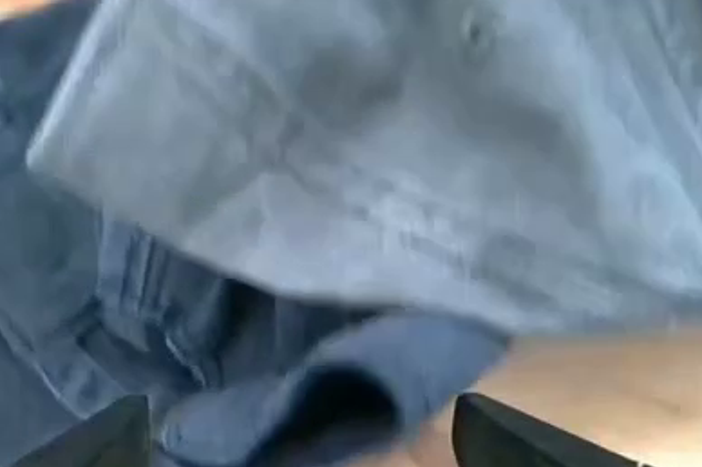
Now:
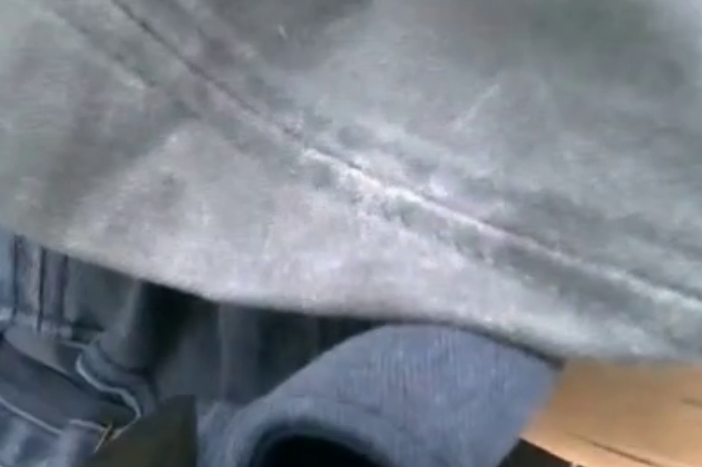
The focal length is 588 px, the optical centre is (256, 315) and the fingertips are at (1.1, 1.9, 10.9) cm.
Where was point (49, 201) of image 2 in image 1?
[179, 219]
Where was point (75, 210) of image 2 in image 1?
[194, 226]
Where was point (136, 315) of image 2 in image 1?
[216, 305]
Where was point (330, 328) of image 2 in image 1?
[357, 320]
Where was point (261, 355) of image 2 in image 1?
[305, 339]
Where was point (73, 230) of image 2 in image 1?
[190, 240]
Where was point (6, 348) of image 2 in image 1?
[103, 328]
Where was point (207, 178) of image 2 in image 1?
[282, 209]
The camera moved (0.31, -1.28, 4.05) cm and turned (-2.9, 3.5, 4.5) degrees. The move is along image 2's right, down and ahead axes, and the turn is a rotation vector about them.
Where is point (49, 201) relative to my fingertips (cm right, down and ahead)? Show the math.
Match in image 1: (179, 219)
Lens distortion: small
Corrected for the turn = (179, 219) rotated by (2.9, -3.5, -4.5) degrees = (133, 195)
Shift in x = 133 - 49 = 84 px
Pixels from centre = 133 - 256 = -123 px
Depth = (focal length * move right - pixels from centre * move ahead) / shift = (588 * 0.31 - (-123) * 4.05) / 84 = (182.28 - (-498.15)) / 84 = 680.43 / 84 = 8.1 cm
Right of the camera = (x - centre x) * depth / focal length = (49 - 256) * 8.1 / 588 = -2.9 cm
Down from the camera = (y - centre y) * depth / focal length = (201 - 315) * 8.1 / 588 = -1.6 cm
Offset = (right, down, depth) - fingertips = (-2.9, -1.6, 8.1) - (1.1, 1.9, 10.9) = (-4.0, -3.5, -2.8) cm
Between the fingers? no
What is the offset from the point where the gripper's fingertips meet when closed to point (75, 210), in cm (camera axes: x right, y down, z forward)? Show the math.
Match in image 1: (194, 226)
Lens distortion: small
Corrected for the turn = (194, 226) rotated by (2.9, -3.5, -4.5) degrees = (149, 201)
Shift in x = 149 - 75 = 74 px
Pixels from centre = 149 - 256 = -107 px
Depth = (focal length * move right - pixels from centre * move ahead) / shift = (588 * 0.31 - (-107) * 4.05) / 74 = (182.28 - (-433.35)) / 74 = 615.63 / 74 = 8.3 cm
Right of the camera = (x - centre x) * depth / focal length = (75 - 256) * 8.3 / 588 = -2.6 cm
Down from the camera = (y - centre y) * depth / focal length = (210 - 315) * 8.3 / 588 = -1.5 cm
Offset = (right, down, depth) - fingertips = (-2.6, -1.5, 8.3) - (1.1, 1.9, 10.9) = (-3.7, -3.4, -2.6) cm
Between the fingers? no
